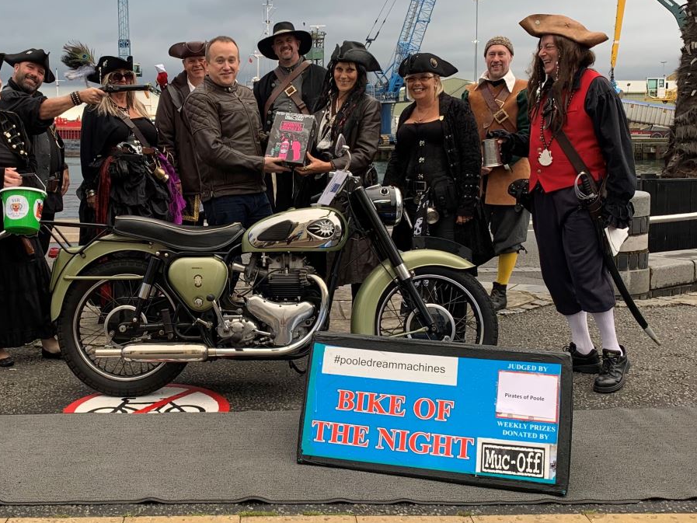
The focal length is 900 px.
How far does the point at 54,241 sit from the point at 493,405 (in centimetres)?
294

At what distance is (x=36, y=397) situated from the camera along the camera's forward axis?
494cm

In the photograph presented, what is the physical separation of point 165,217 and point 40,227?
41.5 inches

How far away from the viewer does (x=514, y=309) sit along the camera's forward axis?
7483 mm

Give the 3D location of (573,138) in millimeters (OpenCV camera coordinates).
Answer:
(1224, -677, 5057)

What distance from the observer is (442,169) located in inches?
234

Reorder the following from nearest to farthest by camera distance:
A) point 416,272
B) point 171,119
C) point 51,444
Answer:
point 51,444 < point 416,272 < point 171,119

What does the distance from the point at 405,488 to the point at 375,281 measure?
1.45m

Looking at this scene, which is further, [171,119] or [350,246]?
[171,119]

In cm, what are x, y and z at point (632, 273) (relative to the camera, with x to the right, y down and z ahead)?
(246, 10, 808)

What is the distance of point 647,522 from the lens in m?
3.49

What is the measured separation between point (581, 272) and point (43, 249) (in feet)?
10.5

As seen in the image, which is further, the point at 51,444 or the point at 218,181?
the point at 218,181

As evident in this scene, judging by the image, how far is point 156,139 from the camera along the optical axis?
6.14 metres

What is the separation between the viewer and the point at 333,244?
4.76m

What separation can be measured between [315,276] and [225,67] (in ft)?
5.28

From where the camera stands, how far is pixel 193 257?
4675 mm

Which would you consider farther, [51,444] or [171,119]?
[171,119]

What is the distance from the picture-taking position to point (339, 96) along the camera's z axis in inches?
229

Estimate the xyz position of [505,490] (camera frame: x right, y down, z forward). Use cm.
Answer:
(63, 92, 371)

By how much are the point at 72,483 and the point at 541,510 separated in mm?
1884

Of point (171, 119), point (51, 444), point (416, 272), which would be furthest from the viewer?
point (171, 119)

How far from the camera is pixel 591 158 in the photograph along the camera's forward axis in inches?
200
